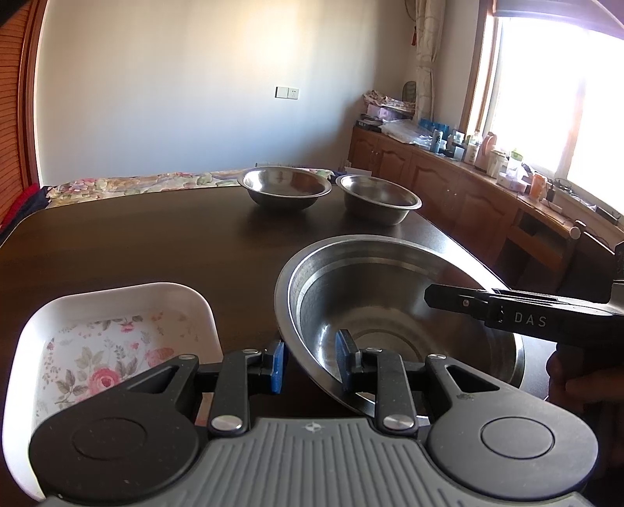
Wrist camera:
Input: Report the depth value at pixel <401, 89>. In centimetres, please.
Output: 201.9 cm.
Input: How do pixel <123, 209> and pixel <398, 179> compare, which is closer to the camera?
Output: Pixel <123, 209>.
Input: Which one's further back, pixel <522, 156> or pixel <454, 382>?
Output: Pixel <522, 156>.
Input: Which is the more faraway one, pixel <231, 323> or pixel <447, 237>?
Output: Pixel <447, 237>.
Input: What's the distance between pixel <522, 156> and pixel <447, 237> (centimetres)?
Output: 131.4 cm.
